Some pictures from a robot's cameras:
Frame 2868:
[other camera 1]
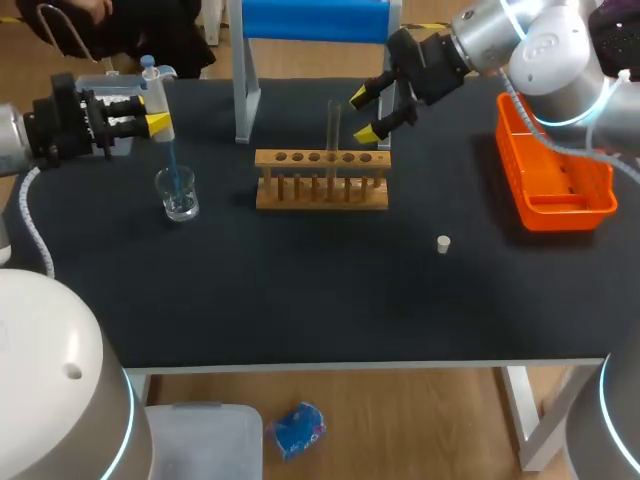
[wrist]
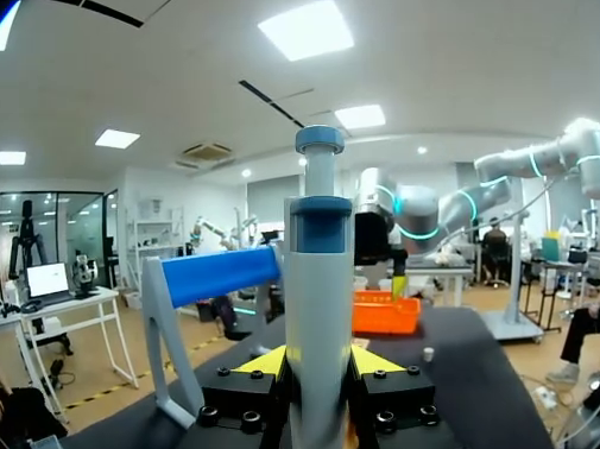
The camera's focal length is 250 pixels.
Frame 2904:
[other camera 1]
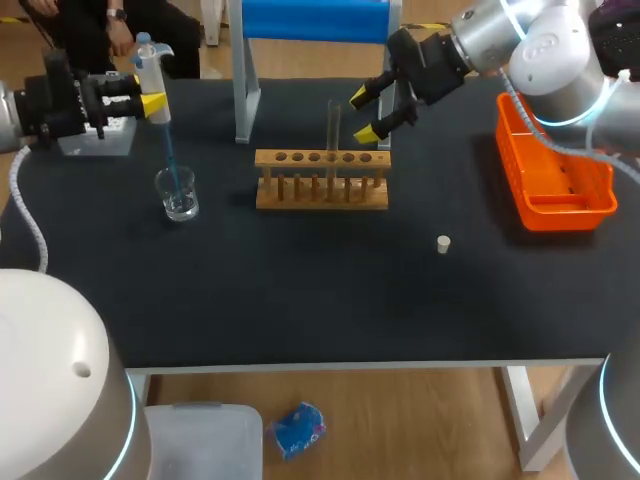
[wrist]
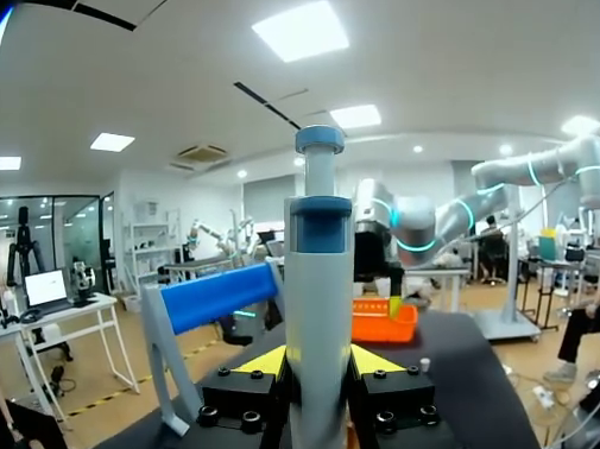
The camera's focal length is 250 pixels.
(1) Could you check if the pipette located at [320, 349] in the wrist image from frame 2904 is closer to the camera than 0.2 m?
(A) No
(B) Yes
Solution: B
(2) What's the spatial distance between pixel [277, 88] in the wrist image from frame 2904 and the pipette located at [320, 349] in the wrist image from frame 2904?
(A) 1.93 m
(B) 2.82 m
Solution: B
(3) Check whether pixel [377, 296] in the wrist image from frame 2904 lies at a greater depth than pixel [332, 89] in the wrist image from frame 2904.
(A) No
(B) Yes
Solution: B
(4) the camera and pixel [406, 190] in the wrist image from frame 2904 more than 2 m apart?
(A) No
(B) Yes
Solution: B
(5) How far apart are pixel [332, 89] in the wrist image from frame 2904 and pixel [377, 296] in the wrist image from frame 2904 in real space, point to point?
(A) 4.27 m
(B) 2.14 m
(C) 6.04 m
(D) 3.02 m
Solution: D
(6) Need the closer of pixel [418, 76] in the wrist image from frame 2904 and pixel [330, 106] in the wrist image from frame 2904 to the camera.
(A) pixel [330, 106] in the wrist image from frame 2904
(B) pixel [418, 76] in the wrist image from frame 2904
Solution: B
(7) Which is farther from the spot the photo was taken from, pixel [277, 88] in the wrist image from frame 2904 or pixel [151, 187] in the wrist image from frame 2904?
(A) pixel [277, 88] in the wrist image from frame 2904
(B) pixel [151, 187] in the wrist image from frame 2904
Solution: B
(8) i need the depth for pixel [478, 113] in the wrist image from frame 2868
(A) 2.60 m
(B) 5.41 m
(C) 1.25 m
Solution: A
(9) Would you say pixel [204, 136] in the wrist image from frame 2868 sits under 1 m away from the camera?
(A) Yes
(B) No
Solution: B
